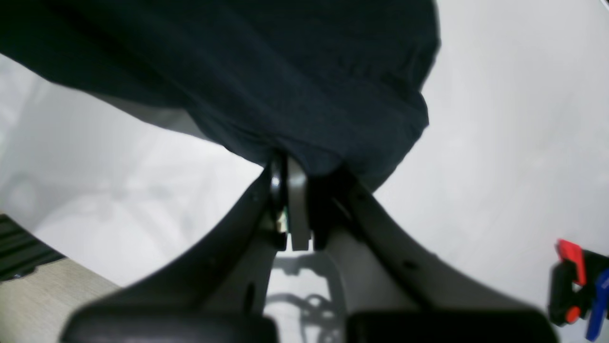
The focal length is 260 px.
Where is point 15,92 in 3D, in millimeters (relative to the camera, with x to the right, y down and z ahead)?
(-304, -83, 267)

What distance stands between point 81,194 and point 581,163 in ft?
1.902

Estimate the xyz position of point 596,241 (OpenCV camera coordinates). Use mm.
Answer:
(366, 87, 320)

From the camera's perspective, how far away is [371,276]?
6.5 cm

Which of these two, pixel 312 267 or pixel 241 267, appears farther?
pixel 312 267

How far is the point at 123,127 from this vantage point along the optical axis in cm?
27.7

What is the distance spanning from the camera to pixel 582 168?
31.2 centimetres

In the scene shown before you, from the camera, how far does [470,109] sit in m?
0.297

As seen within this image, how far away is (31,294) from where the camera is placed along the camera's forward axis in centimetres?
118.6

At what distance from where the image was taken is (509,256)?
316mm

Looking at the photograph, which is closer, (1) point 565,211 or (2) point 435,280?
(2) point 435,280

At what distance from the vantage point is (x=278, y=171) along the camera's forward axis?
98mm

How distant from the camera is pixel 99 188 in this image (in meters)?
0.282

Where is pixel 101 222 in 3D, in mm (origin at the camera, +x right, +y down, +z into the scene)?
(-225, 56, 285)

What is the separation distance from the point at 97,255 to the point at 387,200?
1.089ft

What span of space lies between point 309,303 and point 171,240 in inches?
6.86

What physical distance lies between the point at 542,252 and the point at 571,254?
0.031 m

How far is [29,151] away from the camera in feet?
0.899

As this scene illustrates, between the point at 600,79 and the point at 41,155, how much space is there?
2.104ft

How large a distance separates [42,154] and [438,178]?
17.22 inches
